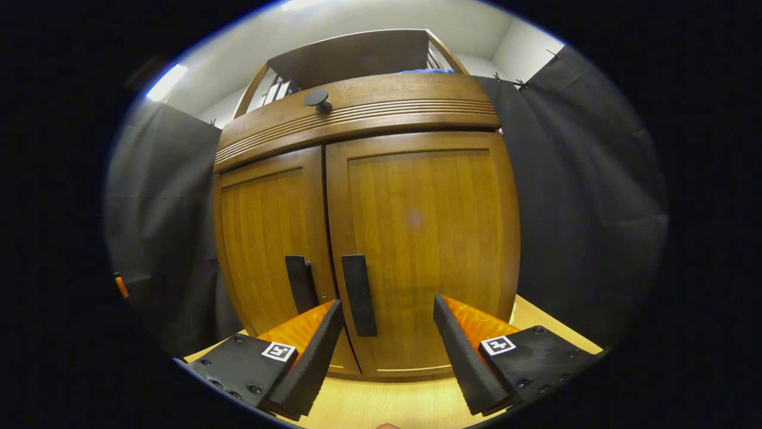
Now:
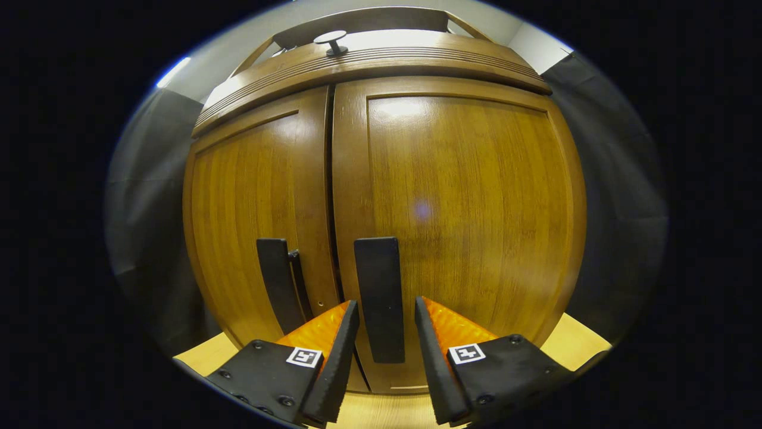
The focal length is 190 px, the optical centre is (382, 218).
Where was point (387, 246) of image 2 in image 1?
[360, 260]
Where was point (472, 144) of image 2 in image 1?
[418, 190]
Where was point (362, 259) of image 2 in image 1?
[346, 268]
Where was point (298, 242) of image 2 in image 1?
[309, 257]
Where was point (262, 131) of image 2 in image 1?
[278, 180]
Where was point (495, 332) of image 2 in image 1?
hidden
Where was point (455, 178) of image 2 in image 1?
[404, 215]
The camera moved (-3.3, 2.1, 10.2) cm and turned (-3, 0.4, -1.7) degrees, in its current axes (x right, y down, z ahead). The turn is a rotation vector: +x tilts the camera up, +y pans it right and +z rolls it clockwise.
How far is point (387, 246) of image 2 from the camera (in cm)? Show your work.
Match in image 1: (360, 260)
Lens distortion: small
Corrected for the turn = (360, 260) rotated by (3, -0.4, 1.7) degrees = (358, 249)
Parallax in x = 358 - 387 = -29 px
Pixels from centre = 358 - 382 = -24 px
Depth = (focal length * move right - pixels from centre * move ahead) / parallax = (190 * (-3.3) - (-24) * 10.2) / (-29) = (-627 - (-244.8)) / (-29) = -382.2 / (-29) = 13.2 cm
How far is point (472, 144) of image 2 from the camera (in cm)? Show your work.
Match in image 1: (418, 190)
Lens distortion: too large to triangulate
Depth by eye: about 14.4 cm
